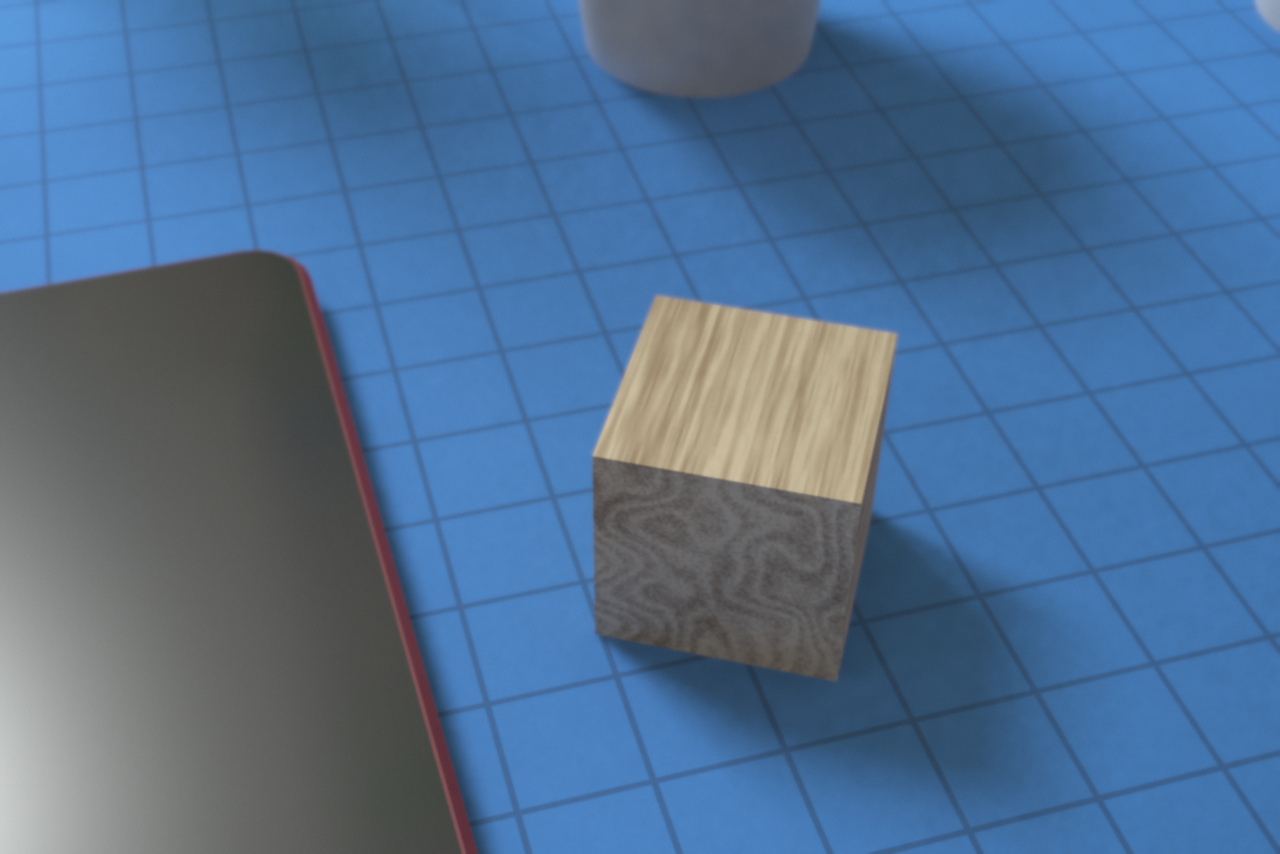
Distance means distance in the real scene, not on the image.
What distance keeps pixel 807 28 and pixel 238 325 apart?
0.463 ft

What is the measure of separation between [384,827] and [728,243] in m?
0.141

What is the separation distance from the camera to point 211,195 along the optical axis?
319 mm

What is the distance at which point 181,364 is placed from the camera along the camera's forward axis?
26.9cm

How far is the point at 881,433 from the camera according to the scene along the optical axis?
23.9 centimetres

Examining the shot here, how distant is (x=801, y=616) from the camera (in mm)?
225

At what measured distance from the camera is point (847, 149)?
0.333 meters

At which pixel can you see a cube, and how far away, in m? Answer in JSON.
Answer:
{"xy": [739, 485], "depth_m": 0.212}

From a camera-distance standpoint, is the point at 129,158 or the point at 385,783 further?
the point at 129,158

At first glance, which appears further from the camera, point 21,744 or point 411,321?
point 411,321

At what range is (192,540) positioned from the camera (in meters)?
0.240

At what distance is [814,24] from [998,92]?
1.63 inches

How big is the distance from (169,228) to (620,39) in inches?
3.90

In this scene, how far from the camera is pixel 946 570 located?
0.248m

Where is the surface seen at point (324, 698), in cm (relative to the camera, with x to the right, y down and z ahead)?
(-4.1, 3.6, 21.9)

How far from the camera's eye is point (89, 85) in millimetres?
348

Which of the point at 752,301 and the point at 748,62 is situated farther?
the point at 748,62

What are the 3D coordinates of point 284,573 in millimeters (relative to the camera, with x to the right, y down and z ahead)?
(-50, 21, 235)
